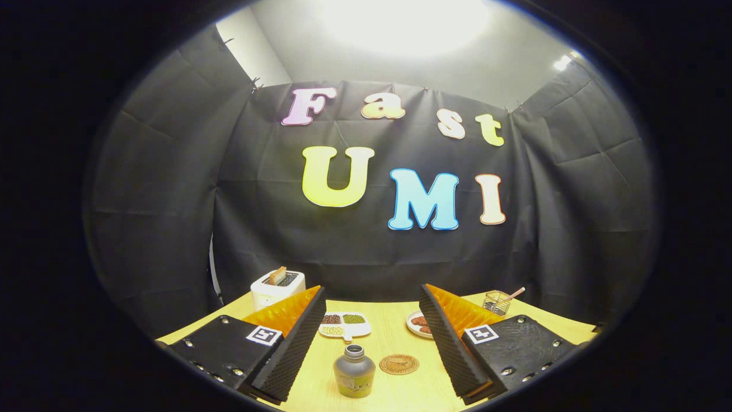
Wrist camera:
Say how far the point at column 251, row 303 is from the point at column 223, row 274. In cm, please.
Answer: 31.5 cm.
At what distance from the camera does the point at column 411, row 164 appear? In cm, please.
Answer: 82.0 cm.
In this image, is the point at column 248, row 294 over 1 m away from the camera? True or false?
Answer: False.
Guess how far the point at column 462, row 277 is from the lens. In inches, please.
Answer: 28.9 in.
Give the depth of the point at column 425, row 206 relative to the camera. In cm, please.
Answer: 78.2 cm.
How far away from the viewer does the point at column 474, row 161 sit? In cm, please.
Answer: 85.3 cm.
